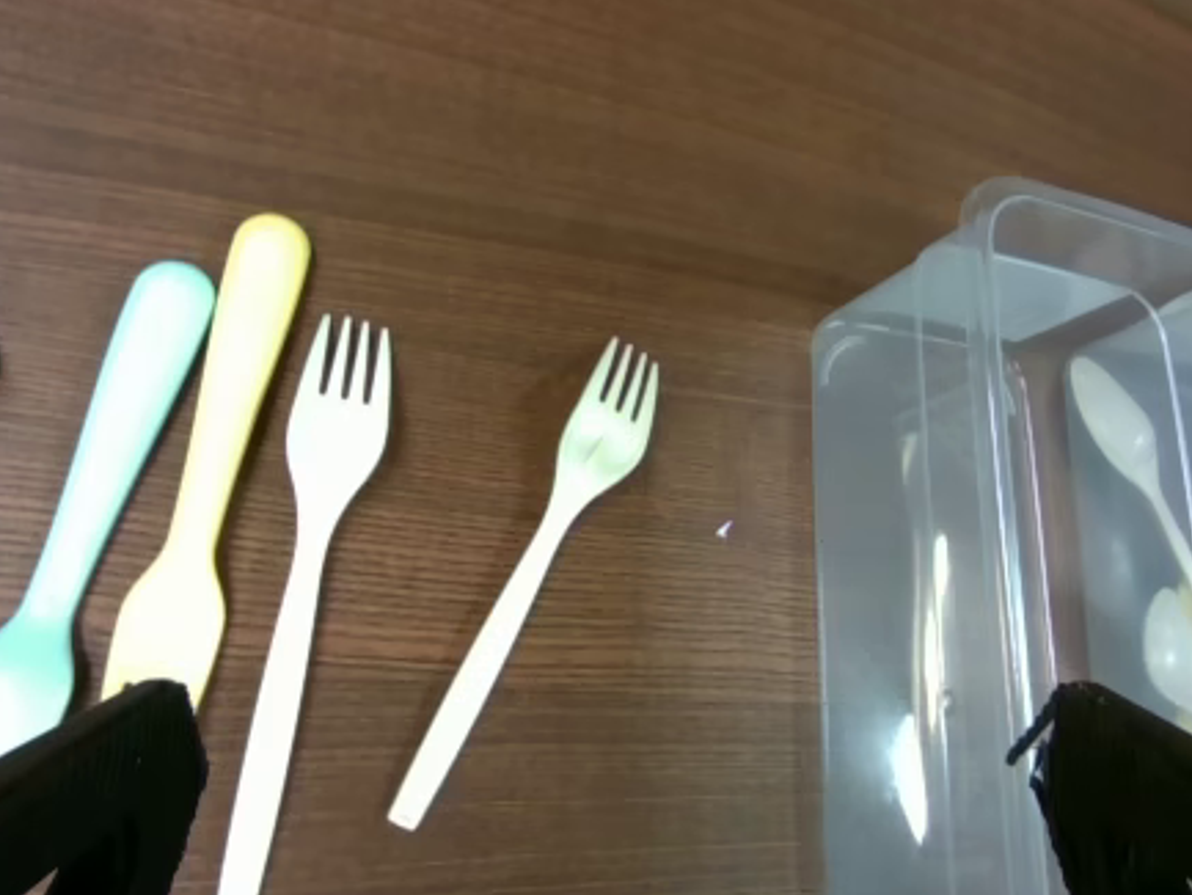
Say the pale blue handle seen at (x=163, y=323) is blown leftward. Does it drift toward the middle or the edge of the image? The edge.
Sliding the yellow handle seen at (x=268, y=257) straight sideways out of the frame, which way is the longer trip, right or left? Right.
